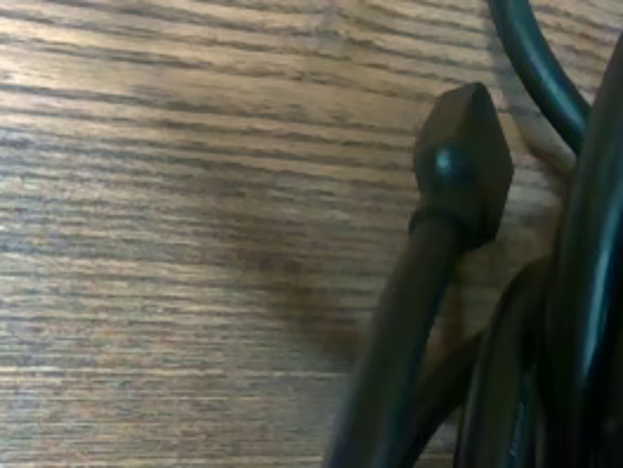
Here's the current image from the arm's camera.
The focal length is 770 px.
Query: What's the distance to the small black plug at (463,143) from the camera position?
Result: 0.095m
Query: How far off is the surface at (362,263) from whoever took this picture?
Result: 0.126m
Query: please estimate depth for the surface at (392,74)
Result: 0.124m
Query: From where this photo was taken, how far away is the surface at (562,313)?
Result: 0.083m
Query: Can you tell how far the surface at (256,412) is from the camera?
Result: 0.123m
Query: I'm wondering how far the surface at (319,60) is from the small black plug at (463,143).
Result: 0.033m
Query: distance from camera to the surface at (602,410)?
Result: 0.081m
